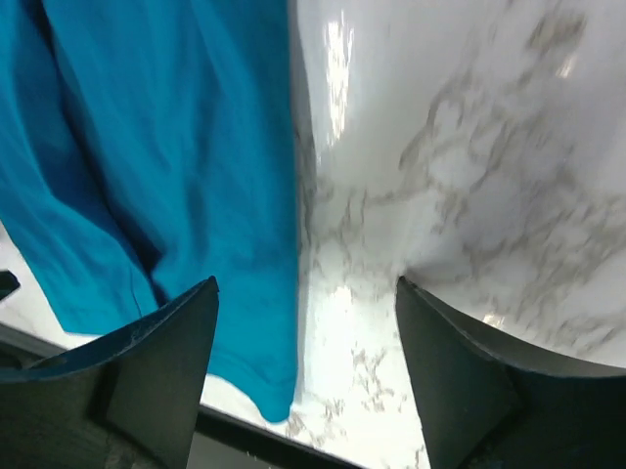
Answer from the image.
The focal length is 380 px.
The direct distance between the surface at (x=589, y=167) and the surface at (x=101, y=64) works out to seventeen centimetres.
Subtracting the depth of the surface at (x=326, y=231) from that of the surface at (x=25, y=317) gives seventeen centimetres.
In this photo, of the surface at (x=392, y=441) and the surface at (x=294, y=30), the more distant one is the surface at (x=392, y=441).
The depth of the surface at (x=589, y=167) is eleven centimetres.
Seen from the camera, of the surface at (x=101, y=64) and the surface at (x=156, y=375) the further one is the surface at (x=101, y=64).
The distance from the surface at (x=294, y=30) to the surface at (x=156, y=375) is eleven centimetres.
